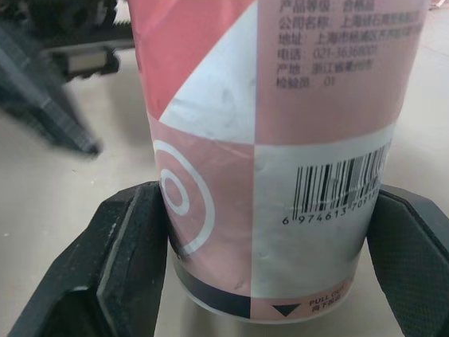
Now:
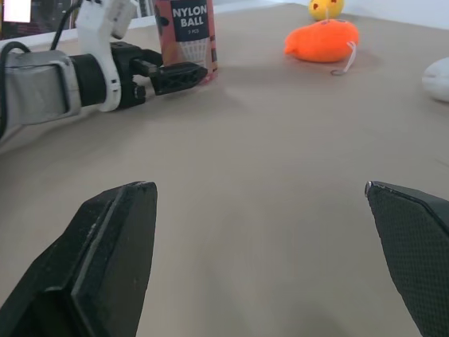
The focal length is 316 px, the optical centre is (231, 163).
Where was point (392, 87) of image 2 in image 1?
out of view
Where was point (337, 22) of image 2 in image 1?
out of view
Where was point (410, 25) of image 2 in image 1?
out of view
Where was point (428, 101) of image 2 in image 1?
out of view
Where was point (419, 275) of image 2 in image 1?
on the gripper
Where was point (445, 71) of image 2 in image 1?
out of view
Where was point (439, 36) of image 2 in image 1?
out of view
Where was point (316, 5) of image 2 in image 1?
out of view
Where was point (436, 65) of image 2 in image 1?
out of view
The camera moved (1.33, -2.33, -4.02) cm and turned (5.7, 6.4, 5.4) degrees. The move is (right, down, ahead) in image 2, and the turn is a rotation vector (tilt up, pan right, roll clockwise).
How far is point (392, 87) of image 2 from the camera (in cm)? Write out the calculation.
Match in image 1: out of view, so can't triangulate
Depth by eye ~ 34.7 cm
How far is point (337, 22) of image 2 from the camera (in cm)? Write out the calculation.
Match in image 1: out of view, so can't triangulate
Depth by eye ~ 40.4 cm
